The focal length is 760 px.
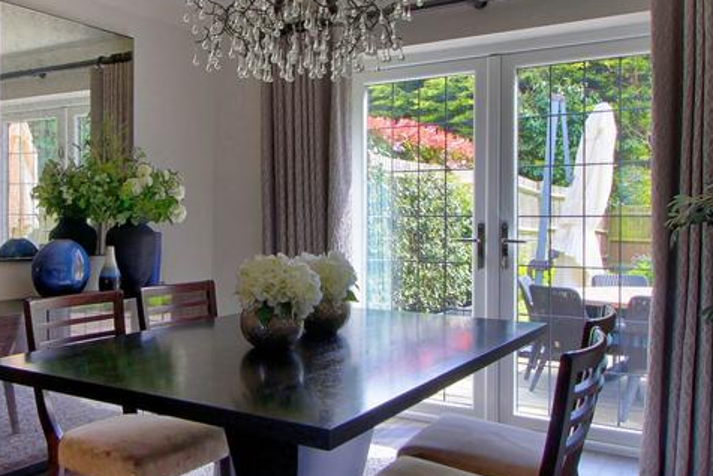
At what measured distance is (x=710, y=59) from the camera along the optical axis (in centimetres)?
355

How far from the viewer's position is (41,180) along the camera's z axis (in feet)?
12.0

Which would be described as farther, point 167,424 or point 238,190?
point 238,190

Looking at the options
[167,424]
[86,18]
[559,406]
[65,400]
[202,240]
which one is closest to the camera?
[559,406]

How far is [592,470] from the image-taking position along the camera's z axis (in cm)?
386

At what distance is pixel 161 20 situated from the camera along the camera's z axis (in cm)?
453

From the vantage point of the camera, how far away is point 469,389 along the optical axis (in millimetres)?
4510

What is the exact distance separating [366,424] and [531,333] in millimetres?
1331

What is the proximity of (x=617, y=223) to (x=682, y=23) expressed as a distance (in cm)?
99

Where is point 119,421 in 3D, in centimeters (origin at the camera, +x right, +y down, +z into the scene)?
(-82, 64, 251)

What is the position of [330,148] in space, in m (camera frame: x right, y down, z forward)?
(-0.18, -0.52, 4.53)

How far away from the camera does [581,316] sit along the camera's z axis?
4.17 m

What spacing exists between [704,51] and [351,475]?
95.1 inches

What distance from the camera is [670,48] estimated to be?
3.66m

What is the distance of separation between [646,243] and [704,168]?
56 centimetres

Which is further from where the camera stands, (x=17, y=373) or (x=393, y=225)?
(x=393, y=225)

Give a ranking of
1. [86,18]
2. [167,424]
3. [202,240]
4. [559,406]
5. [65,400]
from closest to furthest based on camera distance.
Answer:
[559,406] → [167,424] → [65,400] → [86,18] → [202,240]

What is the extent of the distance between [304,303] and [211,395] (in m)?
0.59

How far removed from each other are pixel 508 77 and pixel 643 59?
667 millimetres

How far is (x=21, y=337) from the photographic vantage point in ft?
10.4

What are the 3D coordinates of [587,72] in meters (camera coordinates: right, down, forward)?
(1.16, -0.85, 4.16)

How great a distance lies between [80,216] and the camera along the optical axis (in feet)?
12.0
